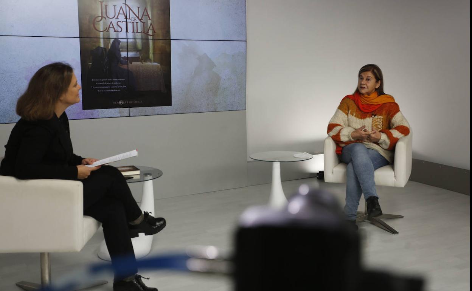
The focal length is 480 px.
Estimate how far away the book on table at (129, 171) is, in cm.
351.0
